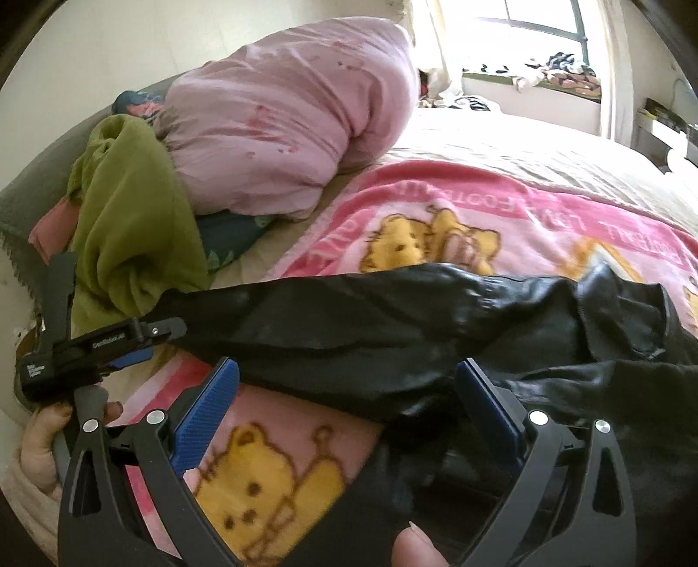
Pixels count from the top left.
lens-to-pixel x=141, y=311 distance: 14in
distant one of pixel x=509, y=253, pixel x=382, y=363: pixel x=509, y=253
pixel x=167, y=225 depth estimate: 14in
